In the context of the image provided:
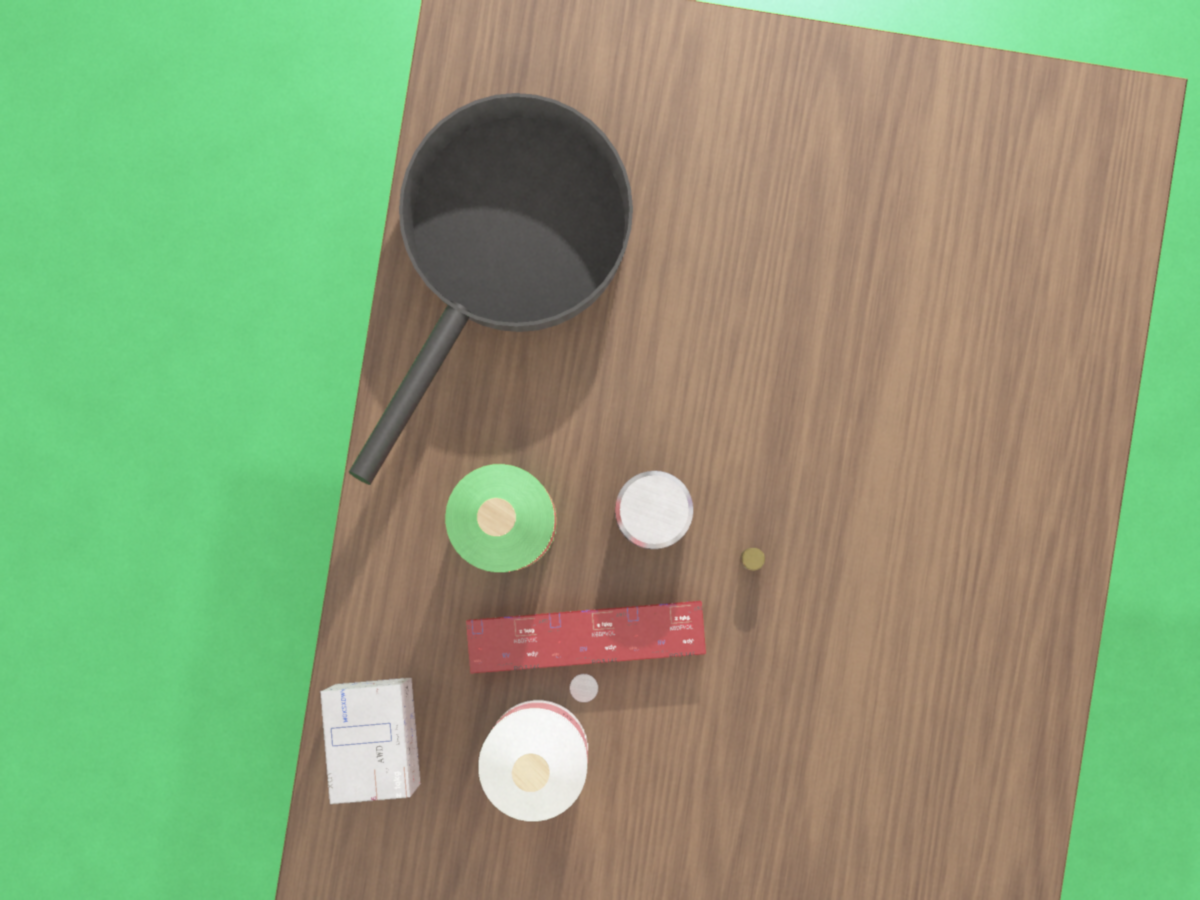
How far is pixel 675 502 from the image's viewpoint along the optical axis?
2808 mm

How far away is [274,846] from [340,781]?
0.99m

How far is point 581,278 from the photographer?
2.93m

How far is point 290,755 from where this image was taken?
3.73 metres

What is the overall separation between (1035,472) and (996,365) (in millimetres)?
101

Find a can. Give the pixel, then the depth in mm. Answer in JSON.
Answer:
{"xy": [653, 510], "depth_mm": 2808}

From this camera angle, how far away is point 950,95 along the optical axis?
115.82 inches

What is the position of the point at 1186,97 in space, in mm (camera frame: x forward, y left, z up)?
(3752, -665, 400)

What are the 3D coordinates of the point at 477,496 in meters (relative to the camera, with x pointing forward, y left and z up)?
(2.660, 0.099, -0.037)

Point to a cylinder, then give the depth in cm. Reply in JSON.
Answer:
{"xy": [752, 559], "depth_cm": 287.7}

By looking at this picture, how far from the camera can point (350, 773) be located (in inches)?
108.73

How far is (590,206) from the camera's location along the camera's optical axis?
2935 millimetres

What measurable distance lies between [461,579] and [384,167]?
93.7cm

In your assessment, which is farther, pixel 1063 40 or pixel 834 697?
pixel 1063 40

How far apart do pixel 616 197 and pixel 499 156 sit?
11.0 centimetres

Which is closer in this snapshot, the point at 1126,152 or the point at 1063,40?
the point at 1126,152

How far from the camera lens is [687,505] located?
280.8cm

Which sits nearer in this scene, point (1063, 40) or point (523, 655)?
point (523, 655)

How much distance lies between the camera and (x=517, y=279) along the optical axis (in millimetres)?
2933
